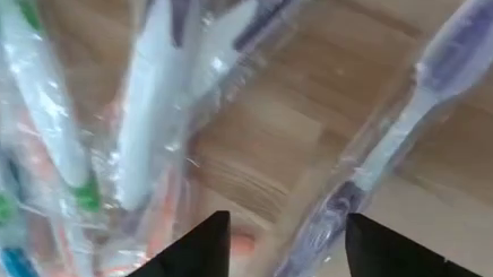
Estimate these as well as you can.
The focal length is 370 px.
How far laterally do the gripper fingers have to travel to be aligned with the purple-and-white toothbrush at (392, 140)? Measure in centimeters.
Right by 3 cm.
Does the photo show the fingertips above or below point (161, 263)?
Above.
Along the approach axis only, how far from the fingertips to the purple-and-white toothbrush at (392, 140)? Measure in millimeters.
Around 7 mm.
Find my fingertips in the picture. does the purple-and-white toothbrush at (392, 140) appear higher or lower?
Higher.
